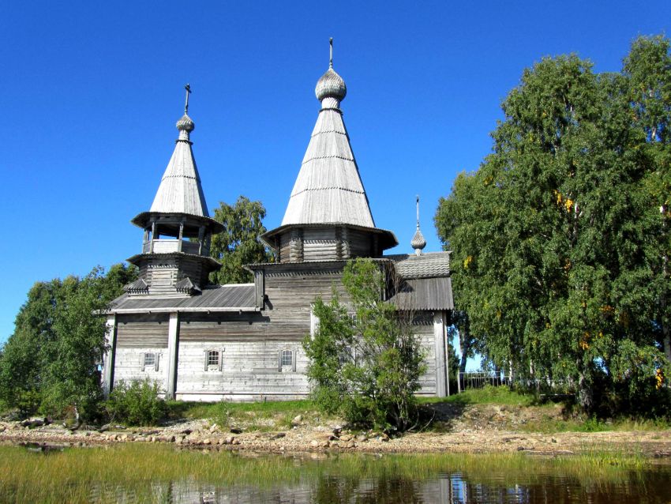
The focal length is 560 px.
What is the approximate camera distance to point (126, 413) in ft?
72.0

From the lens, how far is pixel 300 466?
43.7 ft

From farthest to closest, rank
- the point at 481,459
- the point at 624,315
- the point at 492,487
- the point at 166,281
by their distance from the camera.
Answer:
the point at 166,281, the point at 624,315, the point at 481,459, the point at 492,487

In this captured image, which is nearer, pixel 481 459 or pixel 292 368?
pixel 481 459

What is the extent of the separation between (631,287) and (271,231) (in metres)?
14.8

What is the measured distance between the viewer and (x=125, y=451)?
580 inches

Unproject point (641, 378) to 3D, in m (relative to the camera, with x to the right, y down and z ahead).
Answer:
(9.31, 3.83, 17.11)

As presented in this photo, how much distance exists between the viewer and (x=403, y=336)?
1892cm

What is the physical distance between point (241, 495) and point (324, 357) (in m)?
8.52

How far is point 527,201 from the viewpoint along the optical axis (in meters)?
19.5

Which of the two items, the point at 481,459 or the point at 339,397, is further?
the point at 339,397

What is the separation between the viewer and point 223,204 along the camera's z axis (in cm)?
4050

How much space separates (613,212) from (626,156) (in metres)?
2.62

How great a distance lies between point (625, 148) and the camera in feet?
66.3

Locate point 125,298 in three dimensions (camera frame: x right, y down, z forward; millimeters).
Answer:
(-10403, 2292, 27891)

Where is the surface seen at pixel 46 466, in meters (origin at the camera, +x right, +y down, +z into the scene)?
(-6.25, 4.63, 12.13)

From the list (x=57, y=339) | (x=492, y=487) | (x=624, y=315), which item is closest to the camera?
(x=492, y=487)

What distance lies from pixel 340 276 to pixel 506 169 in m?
8.03

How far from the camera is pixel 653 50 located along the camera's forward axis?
2269cm

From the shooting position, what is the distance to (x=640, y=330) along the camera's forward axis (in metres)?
17.9

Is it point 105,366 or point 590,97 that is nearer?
point 590,97

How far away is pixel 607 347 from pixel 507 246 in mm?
4561

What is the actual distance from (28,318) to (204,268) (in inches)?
1165
